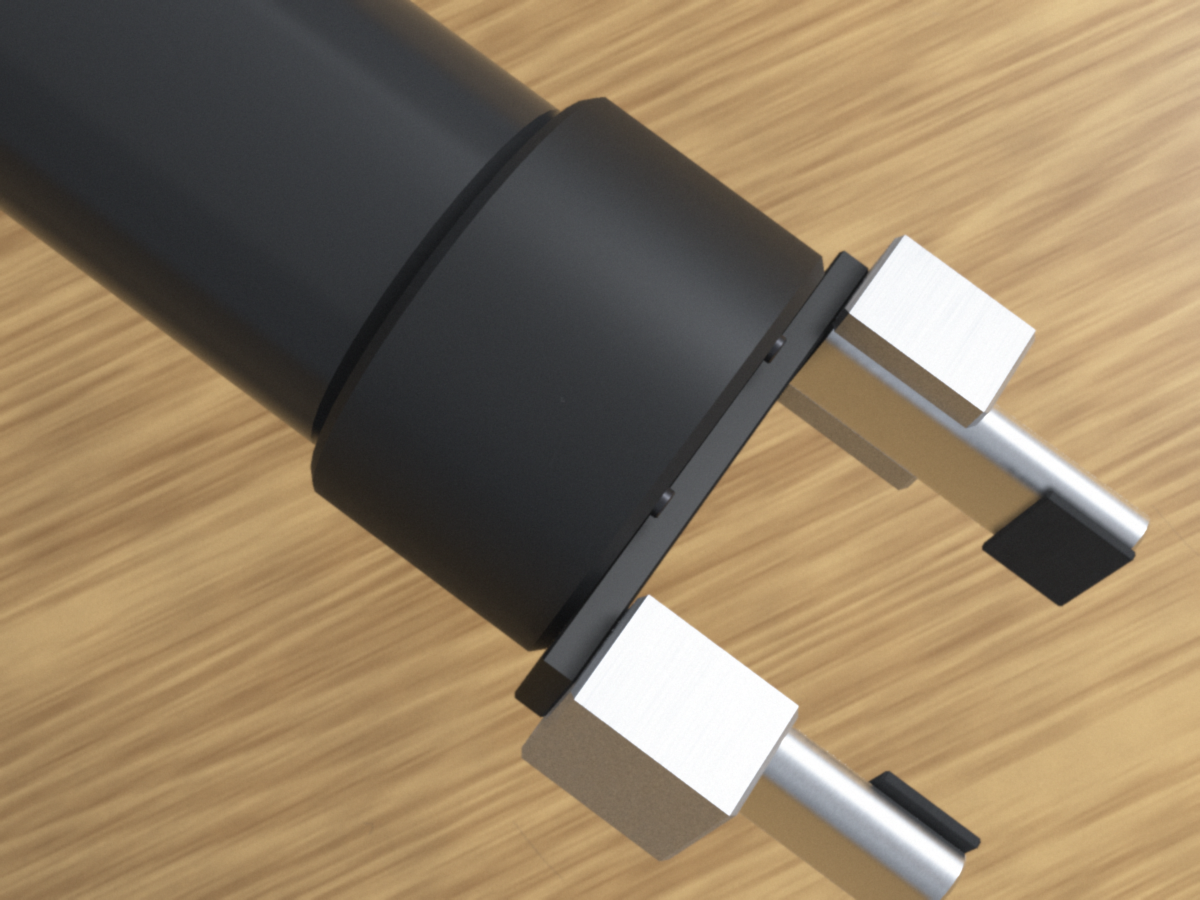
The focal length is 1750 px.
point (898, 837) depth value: 25 centimetres
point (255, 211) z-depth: 25 centimetres
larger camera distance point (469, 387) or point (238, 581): Point (238, 581)
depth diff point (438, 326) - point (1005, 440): -4 centimetres
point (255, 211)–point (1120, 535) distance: 15 centimetres
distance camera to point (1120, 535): 28 centimetres
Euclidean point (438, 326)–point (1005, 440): 10 centimetres
